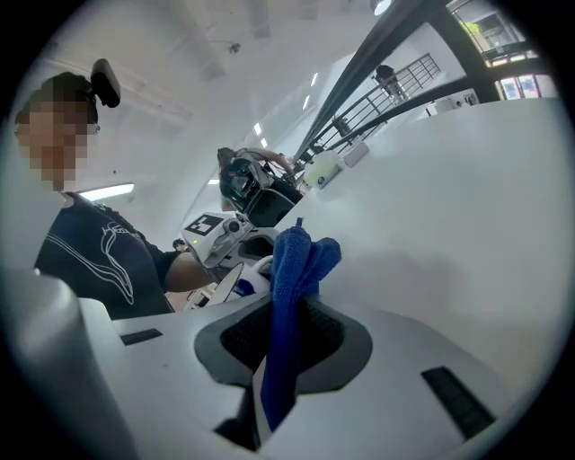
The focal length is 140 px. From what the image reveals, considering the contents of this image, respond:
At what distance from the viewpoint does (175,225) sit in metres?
3.391

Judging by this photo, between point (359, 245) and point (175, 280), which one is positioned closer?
point (359, 245)

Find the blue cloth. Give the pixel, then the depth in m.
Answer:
(292, 260), 0.095 m

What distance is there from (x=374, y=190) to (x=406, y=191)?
0.219 feet

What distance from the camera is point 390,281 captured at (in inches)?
4.12

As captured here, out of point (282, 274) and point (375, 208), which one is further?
point (375, 208)

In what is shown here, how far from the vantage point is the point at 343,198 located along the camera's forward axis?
0.288m

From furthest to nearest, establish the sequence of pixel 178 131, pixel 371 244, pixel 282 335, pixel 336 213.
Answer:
pixel 178 131, pixel 336 213, pixel 371 244, pixel 282 335

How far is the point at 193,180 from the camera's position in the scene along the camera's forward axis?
9.759 feet

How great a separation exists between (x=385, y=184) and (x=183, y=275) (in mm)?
475

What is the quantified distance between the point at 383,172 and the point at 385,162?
4.3 centimetres

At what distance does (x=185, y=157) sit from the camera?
2.574 metres

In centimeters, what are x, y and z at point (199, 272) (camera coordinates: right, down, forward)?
(-21.4, 10.6, 28.4)

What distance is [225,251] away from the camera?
0.196 meters

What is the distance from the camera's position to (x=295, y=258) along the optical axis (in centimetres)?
9.5

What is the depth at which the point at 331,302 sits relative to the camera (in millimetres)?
82

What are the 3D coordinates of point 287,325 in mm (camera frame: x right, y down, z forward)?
(0, 66, 80)

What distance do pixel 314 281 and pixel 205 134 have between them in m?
3.783
